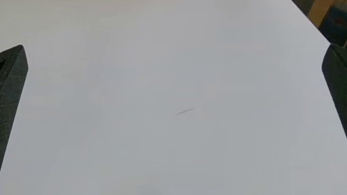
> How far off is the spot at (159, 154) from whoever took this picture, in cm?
27.4 centimetres.
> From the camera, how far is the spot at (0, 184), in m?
0.228 metres.
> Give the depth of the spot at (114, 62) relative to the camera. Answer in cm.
33.9 centimetres.
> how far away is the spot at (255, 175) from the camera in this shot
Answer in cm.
28.1 centimetres.
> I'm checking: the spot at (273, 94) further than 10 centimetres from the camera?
Yes.
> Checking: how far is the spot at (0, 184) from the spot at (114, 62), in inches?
5.8 inches.
